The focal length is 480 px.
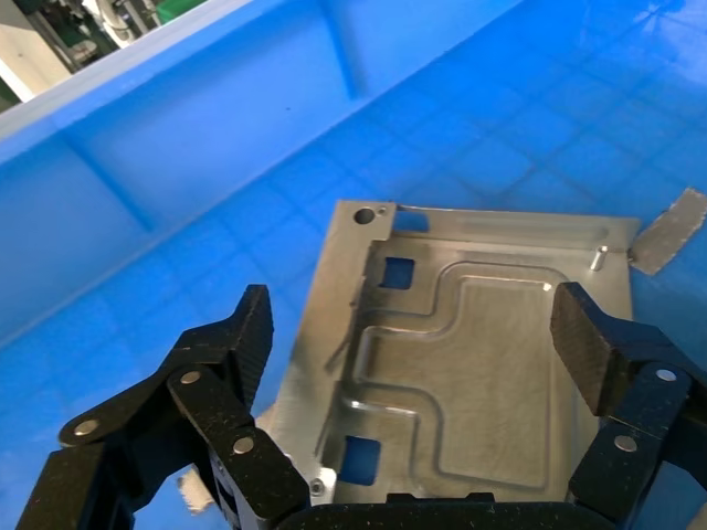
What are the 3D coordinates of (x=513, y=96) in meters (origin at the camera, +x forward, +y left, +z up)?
(0.268, -0.090, 0.095)

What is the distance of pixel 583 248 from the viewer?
0.644 ft

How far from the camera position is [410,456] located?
16.7cm

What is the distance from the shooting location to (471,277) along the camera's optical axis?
0.202m

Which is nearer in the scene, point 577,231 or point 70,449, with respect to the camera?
point 70,449

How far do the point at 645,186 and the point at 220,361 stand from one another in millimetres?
204

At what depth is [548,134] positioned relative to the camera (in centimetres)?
24.7

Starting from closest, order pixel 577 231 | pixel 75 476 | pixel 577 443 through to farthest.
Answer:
pixel 75 476
pixel 577 443
pixel 577 231

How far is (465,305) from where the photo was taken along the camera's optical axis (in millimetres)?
196

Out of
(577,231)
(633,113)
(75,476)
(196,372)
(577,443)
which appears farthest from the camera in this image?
(633,113)

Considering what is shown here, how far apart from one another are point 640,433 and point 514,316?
103 millimetres

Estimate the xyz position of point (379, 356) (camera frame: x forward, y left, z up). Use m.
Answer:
(0.190, -0.011, -0.036)

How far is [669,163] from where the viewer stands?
0.724ft

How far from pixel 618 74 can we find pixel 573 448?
212 mm

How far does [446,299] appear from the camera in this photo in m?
0.198

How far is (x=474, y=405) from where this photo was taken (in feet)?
0.565

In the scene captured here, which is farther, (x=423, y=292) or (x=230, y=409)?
(x=423, y=292)

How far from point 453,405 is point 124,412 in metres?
0.113

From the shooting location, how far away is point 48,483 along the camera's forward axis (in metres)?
0.085

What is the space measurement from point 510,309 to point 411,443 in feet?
0.217

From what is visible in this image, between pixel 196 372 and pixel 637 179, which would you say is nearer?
pixel 196 372

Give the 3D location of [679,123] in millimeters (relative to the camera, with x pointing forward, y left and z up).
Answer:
(234, -165, 72)

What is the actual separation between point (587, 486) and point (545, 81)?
250 mm
